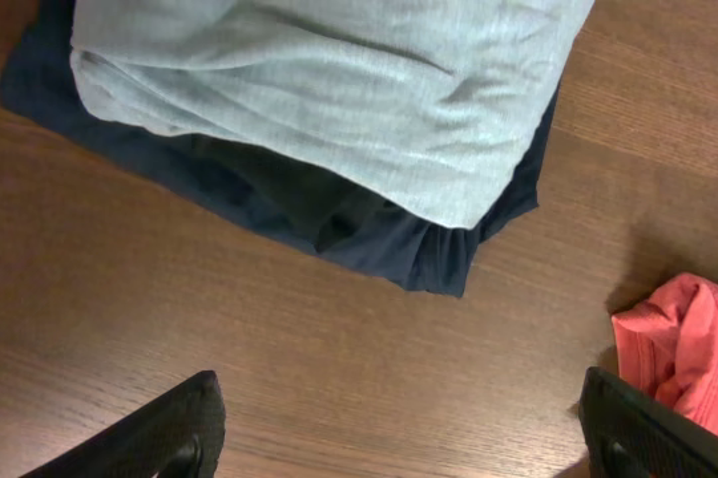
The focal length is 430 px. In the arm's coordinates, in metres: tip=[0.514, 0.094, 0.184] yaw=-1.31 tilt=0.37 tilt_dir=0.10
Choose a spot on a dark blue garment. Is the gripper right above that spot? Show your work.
Dark blue garment: pixel (406, 250)
Going straight down, the gripper lands at: (386, 272)
Offset right in the image ≈ 0.011 m
Offset up in the image ≈ 0.014 m
Image right, in the arm's axes = (cos(yaw), sin(yaw)) = (cos(-1.31), sin(-1.31)) = (0.258, -0.966)
Image up, in the arm's axes = (-sin(yaw), cos(yaw)) = (0.966, 0.258)
Move = offset right * image right + offset up * image up = 0.011 * (0.258, -0.966) + 0.014 * (0.966, 0.258) = (0.016, -0.007) m
New position = tip + move = (0.514, 0.094) + (0.016, -0.007) = (0.530, 0.087) m
Distance to move = sqrt(0.016^2 + (-0.007)^2) = 0.017 m
Lined up (within 0.02 m)? 0.017 < 0.02, so yes
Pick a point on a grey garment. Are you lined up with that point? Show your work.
Grey garment: pixel (394, 90)
Going straight down, the gripper lands at: (386, 272)
Offset right in the image ≈ 0.001 m
Offset up in the image ≈ 0.089 m
Image right, in the arm's axes = (cos(yaw), sin(yaw)) = (cos(-1.31), sin(-1.31)) = (0.258, -0.966)
Image up, in the arm's axes = (-sin(yaw), cos(yaw)) = (0.966, 0.258)
Move = offset right * image right + offset up * image up = 0.001 * (0.258, -0.966) + 0.089 * (0.966, 0.258) = (0.086, 0.022) m
New position = tip + move = (0.514, 0.094) + (0.086, 0.022) = (0.600, 0.116) m
Distance to move = sqrt(0.086^2 + 0.022^2) = 0.089 m
Lined up (within 0.02 m)? 0.089 >= 0.02, so no
